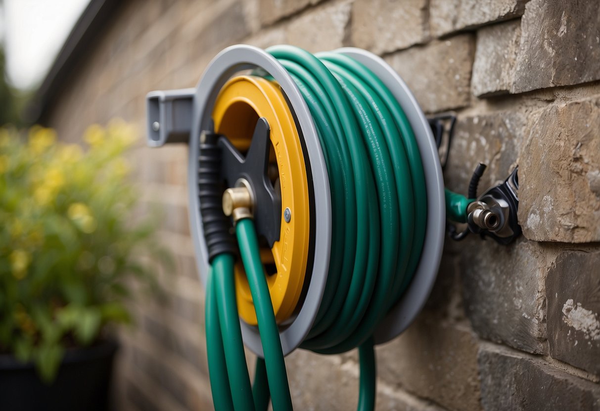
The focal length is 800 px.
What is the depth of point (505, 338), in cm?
72.0
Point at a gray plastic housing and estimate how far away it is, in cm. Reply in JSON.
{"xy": [168, 116], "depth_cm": 89.6}
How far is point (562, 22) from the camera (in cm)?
65.5
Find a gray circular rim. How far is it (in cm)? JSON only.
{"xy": [317, 166], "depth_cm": 66.3}
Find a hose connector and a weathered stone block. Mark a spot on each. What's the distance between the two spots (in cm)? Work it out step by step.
Hose connector: at (238, 200), depth ≈ 75.3 cm
Weathered stone block: at (506, 290), depth ≈ 71.5 cm
Offset across the image ≈ 25.5 cm
Depth offset = 75.3 − 71.5 = 3.8 cm
Total distance = √(offset across the image² + depth offset²) = √(25.5² + 3.8²) = 25.8 cm
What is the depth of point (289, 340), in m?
0.72
